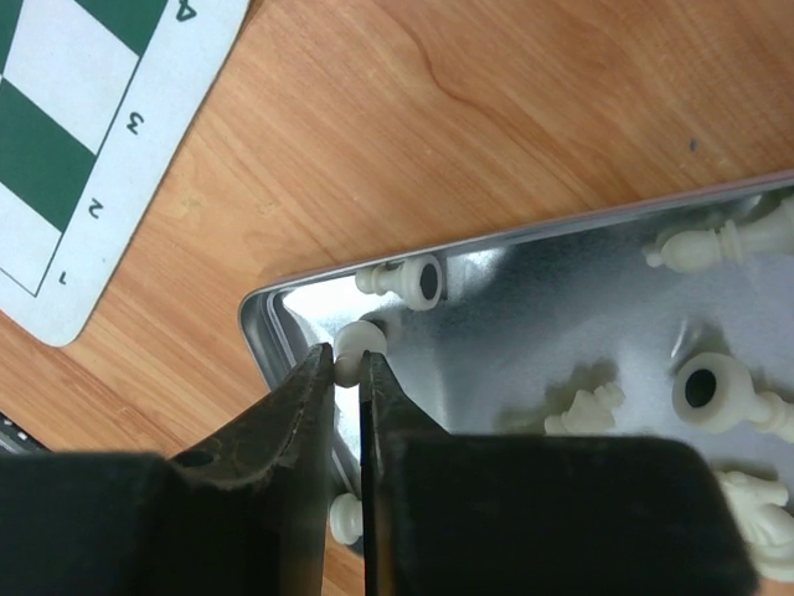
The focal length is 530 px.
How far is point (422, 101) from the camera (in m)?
0.133
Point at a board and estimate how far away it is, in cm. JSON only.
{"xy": [24, 99], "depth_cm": 16.6}
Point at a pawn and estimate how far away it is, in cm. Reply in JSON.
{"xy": [411, 279], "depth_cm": 14.1}
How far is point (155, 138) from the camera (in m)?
0.158
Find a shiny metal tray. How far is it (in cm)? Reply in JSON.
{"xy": [557, 319], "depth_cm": 14.8}
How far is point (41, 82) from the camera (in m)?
0.161
